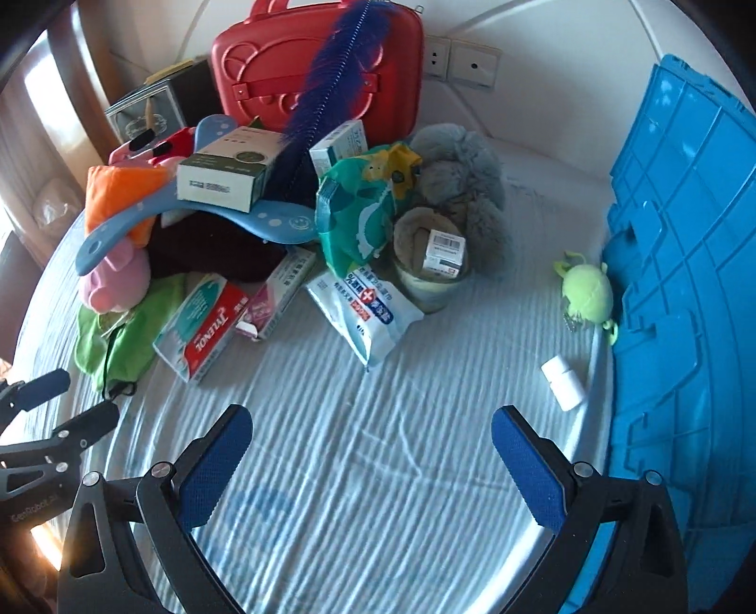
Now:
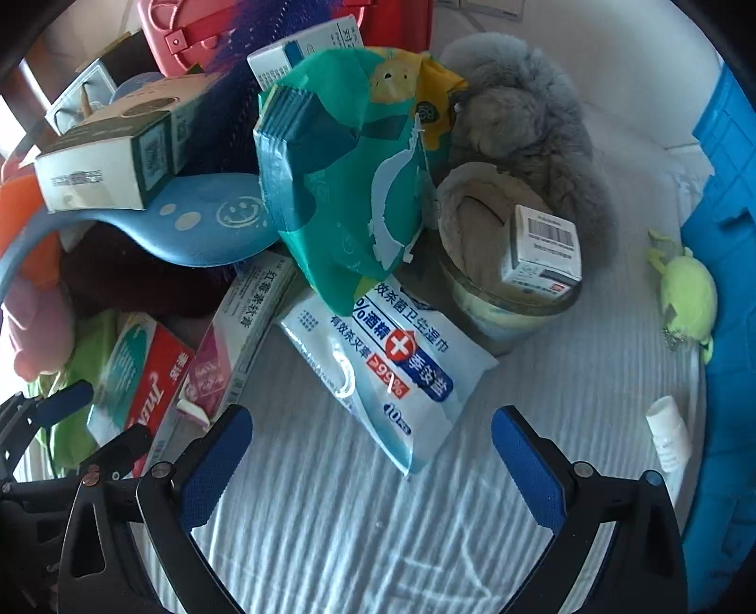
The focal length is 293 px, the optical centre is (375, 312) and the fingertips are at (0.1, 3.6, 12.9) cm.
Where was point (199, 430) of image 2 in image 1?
[248, 341]
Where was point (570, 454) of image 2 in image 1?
[474, 379]
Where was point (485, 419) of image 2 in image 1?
[415, 347]
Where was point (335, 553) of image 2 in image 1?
[318, 424]
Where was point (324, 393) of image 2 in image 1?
[326, 322]
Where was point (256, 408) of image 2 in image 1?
[284, 332]
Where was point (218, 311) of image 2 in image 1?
[270, 276]
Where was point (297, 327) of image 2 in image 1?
[316, 288]
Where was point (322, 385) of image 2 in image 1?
[325, 318]
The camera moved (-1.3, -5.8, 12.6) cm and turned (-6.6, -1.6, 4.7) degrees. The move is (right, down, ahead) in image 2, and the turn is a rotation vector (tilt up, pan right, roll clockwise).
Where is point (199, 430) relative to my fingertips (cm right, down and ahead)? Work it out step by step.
In image 1: (248, 341)
Lens distortion: too large to triangulate
Depth by eye ≈ 13.9 cm
Right of the camera ≈ -10.3 cm
Down from the camera ≈ 7.0 cm
From the fingertips = (right, down, depth) - fingertips = (-10.3, 7.0, 13.9) - (0.1, 3.6, 12.9) = (-10.4, 3.4, 1.0) cm
If I closed now, would that point be between the fingertips? no
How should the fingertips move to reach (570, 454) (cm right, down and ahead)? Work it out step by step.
In image 1: (474, 379)
Lens distortion: too large to triangulate
Depth by eye ≈ 12.7 cm
Right of the camera ≈ 11.4 cm
Down from the camera ≈ 8.3 cm
From the fingertips = (right, down, depth) - fingertips = (11.4, 8.3, 12.7) - (0.1, 3.6, 12.9) = (11.3, 4.7, -0.2) cm
If I closed now, would that point be between the fingertips? no
